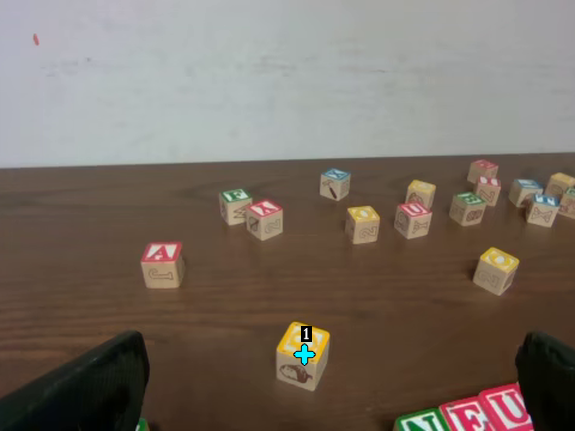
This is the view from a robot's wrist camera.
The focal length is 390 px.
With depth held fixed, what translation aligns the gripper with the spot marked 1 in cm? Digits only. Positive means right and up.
[-1.6, -12.7]
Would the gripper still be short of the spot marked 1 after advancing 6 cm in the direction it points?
Yes.
